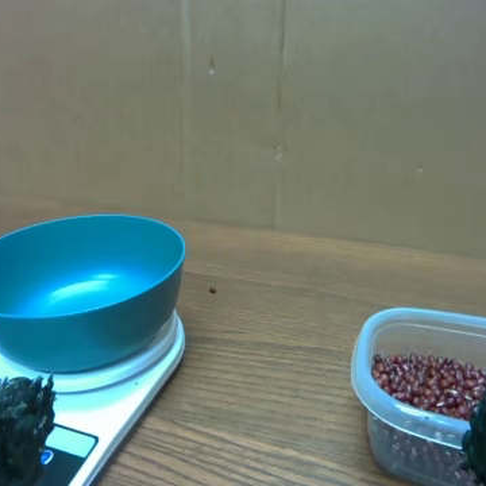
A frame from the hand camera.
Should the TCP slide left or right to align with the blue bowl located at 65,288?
Left, I think.

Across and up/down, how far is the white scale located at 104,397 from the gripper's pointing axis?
Move 118 mm to the left and 160 mm down.

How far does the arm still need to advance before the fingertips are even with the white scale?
164 mm ahead.

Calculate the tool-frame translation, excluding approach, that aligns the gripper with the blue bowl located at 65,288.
The in-plane displacement from the gripper axis to the blue bowl located at 65,288 amounts to 186 mm to the left and 133 mm down.

